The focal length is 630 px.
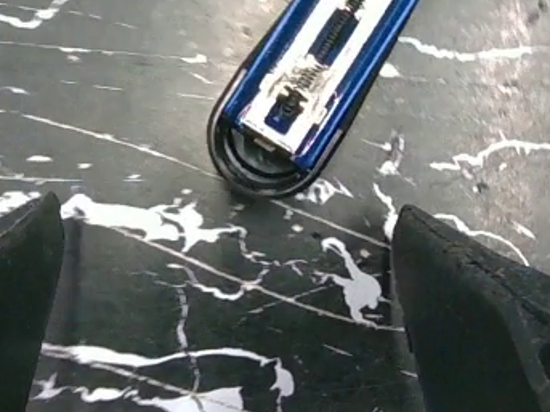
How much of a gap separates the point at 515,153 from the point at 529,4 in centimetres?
3.9

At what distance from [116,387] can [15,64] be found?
0.087 metres

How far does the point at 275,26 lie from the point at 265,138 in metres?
0.030

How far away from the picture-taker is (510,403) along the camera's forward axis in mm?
92

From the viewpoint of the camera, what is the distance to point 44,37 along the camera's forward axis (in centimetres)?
15.9

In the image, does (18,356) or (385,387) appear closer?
(18,356)

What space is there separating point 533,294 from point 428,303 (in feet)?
0.109

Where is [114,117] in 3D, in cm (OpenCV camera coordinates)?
(-4.2, -2.3, 16.0)

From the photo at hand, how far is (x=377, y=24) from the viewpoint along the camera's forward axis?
14.7cm

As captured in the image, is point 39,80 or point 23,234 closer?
point 23,234

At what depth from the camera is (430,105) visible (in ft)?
0.531

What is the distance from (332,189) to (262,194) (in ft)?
0.059

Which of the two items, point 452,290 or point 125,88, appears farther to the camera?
point 125,88

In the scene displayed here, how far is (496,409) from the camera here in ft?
0.318

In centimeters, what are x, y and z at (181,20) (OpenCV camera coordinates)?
(-2.4, -4.9, 16.0)

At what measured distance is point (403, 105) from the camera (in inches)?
6.36

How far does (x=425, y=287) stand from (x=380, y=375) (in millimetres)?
43

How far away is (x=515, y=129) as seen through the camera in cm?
16.2

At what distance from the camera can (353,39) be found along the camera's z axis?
5.75 inches

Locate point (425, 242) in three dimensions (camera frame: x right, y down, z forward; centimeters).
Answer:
(3.0, 0.7, 12.8)

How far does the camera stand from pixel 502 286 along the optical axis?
0.098 m
